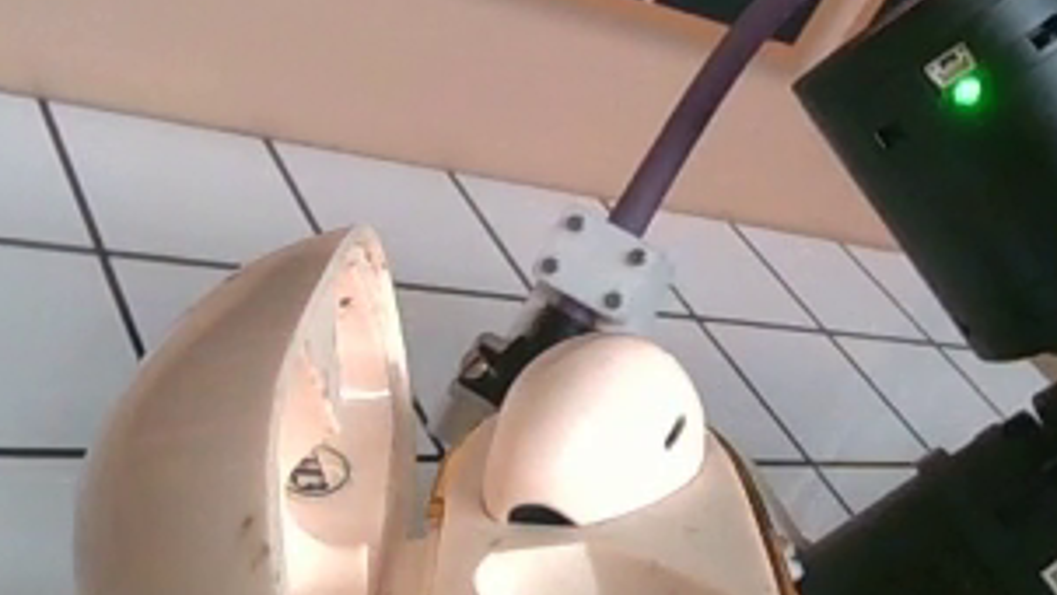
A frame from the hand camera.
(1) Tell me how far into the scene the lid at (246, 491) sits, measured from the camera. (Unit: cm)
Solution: The distance from the camera to the lid at (246, 491) is 7.7cm.
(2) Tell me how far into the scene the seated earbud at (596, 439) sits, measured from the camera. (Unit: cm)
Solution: The distance from the camera to the seated earbud at (596, 439) is 8.7cm.
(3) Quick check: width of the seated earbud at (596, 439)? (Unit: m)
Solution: The breadth of the seated earbud at (596, 439) is about 0.013m.
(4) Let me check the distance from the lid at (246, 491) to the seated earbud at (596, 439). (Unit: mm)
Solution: Straight-line distance, the lid at (246, 491) to the seated earbud at (596, 439): 22mm.
